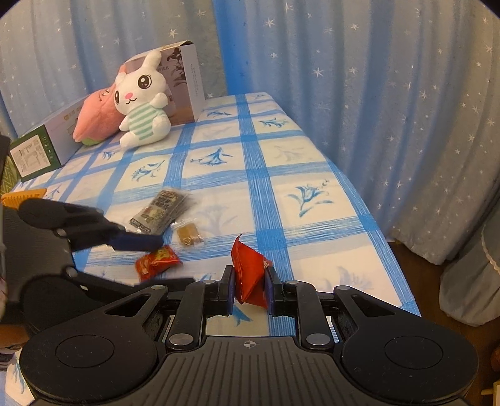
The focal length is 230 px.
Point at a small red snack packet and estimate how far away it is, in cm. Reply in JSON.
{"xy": [158, 260], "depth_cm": 20.8}
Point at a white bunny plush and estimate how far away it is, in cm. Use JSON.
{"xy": [141, 102], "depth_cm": 37.0}
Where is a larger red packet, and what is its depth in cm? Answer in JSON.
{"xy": [250, 271], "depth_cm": 13.7}
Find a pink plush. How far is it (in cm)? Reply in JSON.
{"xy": [93, 118], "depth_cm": 42.9}
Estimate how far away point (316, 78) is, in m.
0.560
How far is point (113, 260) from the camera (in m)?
0.233
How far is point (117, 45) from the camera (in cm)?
52.5
